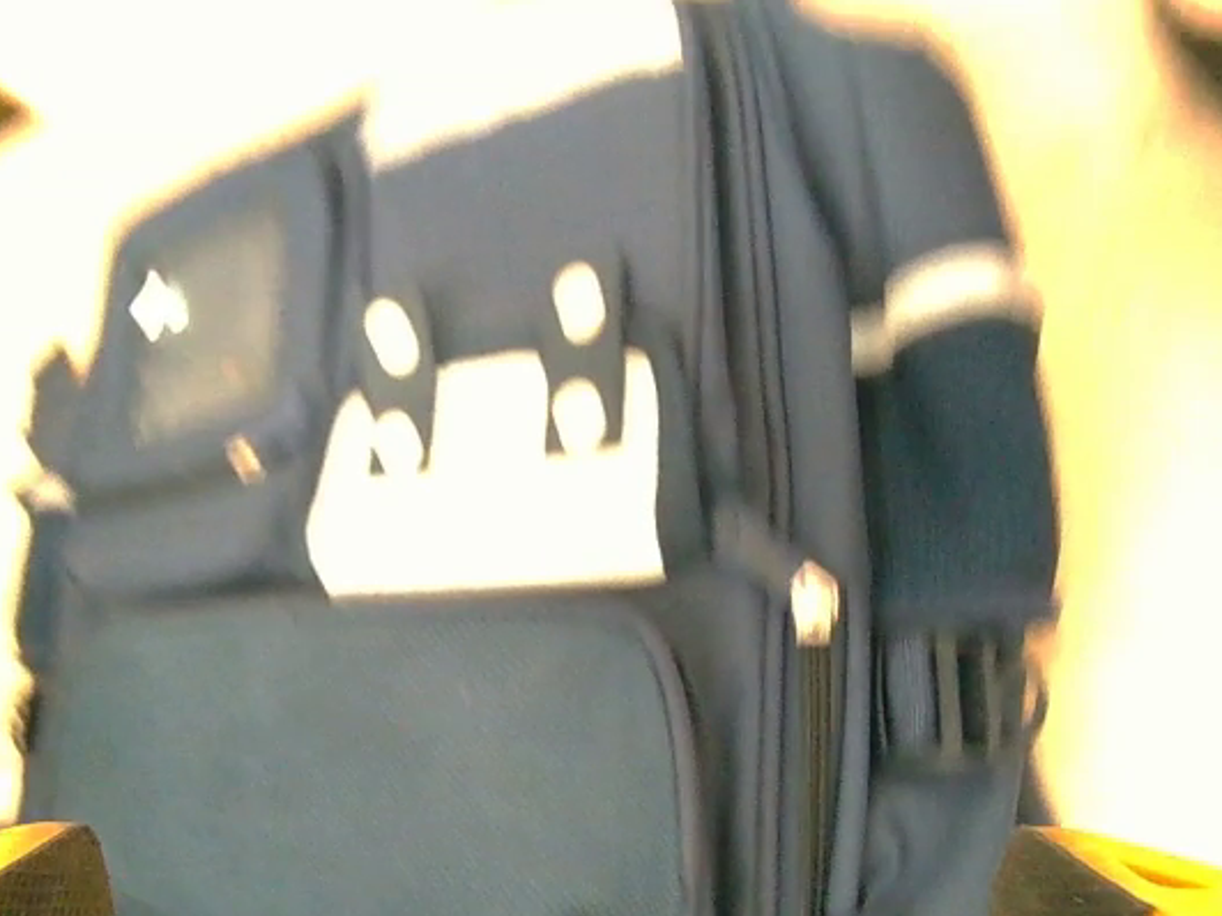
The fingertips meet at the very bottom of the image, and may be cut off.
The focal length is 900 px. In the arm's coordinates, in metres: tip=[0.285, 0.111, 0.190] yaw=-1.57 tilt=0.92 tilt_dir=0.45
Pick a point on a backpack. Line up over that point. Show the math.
Backpack: at (541, 558)
Where the gripper would land: (842, 875)
Error right in the image ~ -0.060 m
Error up in the image ~ 0.076 m
Image right, in the arm's axes = (cos(yaw), sin(yaw)) = (cos(-1.57), sin(-1.57)) = (0.001, -1.000)
Image up, in the arm's axes = (-sin(yaw), cos(yaw)) = (1.000, 0.001)
Move = error right * image right + error up * image up = -0.060 * (0.001, -1.000) + 0.076 * (1.000, 0.001) = (0.076, 0.060) m
Goal = tip + move = (0.285, 0.111) + (0.076, 0.060) = (0.361, 0.171) m
Distance to move = sqrt(0.076**2 + 0.060**2) = 0.097 m
Lined up already (within 0.02 m)? 0.097 >= 0.02, so no
